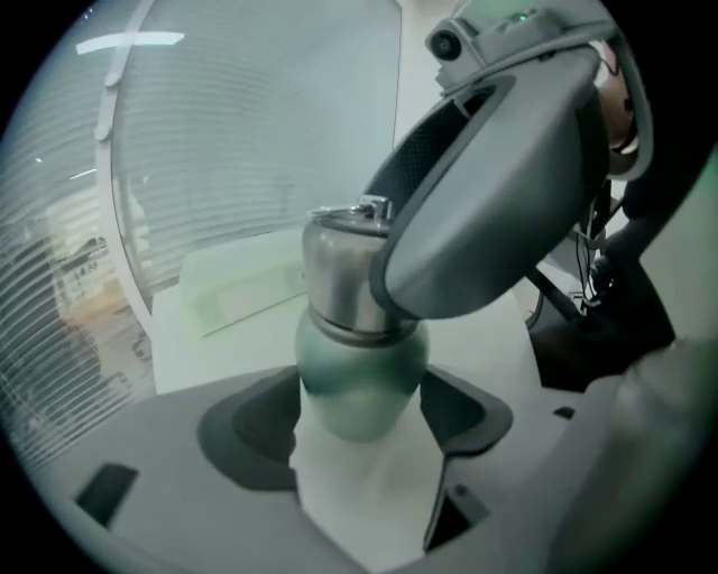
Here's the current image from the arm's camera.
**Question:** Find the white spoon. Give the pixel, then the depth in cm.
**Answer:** No white spoon in this image

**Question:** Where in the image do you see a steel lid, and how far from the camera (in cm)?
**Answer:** <343, 281>, 4.5 centimetres

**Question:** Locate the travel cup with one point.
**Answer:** <361, 376>

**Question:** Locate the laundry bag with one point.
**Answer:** Laundry bag not found

